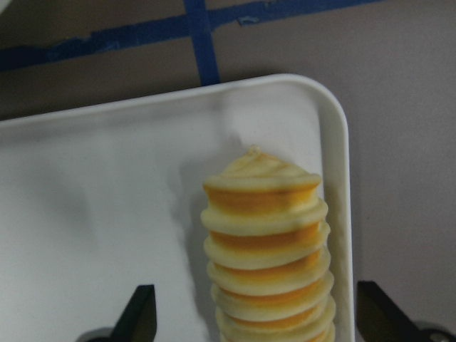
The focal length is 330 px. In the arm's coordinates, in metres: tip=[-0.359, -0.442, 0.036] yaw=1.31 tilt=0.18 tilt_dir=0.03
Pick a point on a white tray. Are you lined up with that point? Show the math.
White tray: at (103, 199)
Going straight down, the gripper lands at: (253, 290)
Error right in the picture: about -0.079 m
Error up in the picture: about 0.036 m
Picture right, in the arm's axes = (cos(yaw), sin(yaw)) = (cos(1.31), sin(1.31)) = (0.258, 0.966)
Picture up, in the arm's axes = (-sin(yaw), cos(yaw)) = (-0.966, 0.258)
Move = error right * picture right + error up * picture up = -0.079 * (0.258, 0.966) + 0.036 * (-0.966, 0.258) = (-0.055, -0.067) m
Goal = tip + move = (-0.359, -0.442) + (-0.055, -0.067) = (-0.414, -0.509) m
Length of the move = sqrt((-0.055)^2 + (-0.067)^2) = 0.087 m
Lined up (within 0.02 m)? 0.087 >= 0.02, so no
